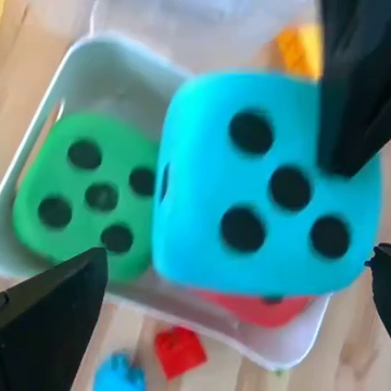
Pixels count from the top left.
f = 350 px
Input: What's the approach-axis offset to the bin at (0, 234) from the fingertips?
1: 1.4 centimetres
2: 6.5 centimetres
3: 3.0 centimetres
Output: 2
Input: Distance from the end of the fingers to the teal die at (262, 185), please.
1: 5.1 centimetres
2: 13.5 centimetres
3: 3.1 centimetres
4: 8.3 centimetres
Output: 3
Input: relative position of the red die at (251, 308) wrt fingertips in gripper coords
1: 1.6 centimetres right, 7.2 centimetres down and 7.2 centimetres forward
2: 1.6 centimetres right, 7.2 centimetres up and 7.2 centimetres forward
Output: 1
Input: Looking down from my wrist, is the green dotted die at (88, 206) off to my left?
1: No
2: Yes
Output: 2
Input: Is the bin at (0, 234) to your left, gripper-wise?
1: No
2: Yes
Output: 2
